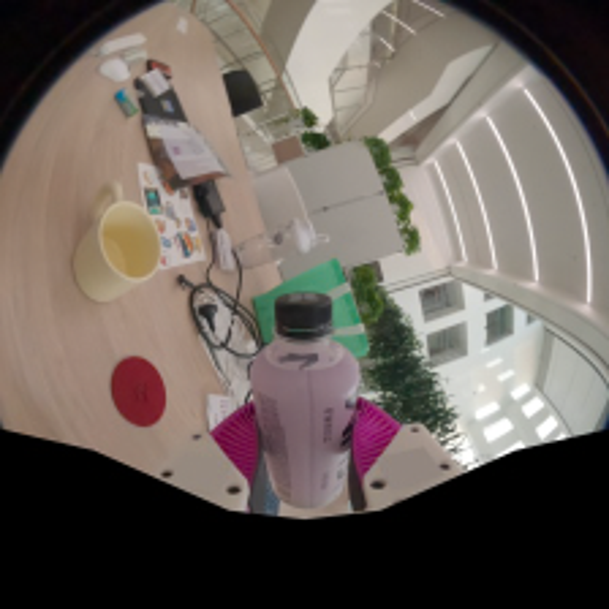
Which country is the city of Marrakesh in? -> Morocco
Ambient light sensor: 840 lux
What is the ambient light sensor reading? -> 840 lux
How far is the pale purple plastic bottle located at (x=305, y=409) from where the picture was taken? In meters, please. -> Maybe 0.092 m.
What's the camera's distance to the red round coaster located at (x=142, y=390)? In meters, please. -> Somewhere near 0.233 m.
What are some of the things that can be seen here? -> A bottle, a mug, a coaster, cables, stickers, plants and a table
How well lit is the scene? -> It is brightly lit, with daylight and strip lights in view.
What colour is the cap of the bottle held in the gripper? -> Black
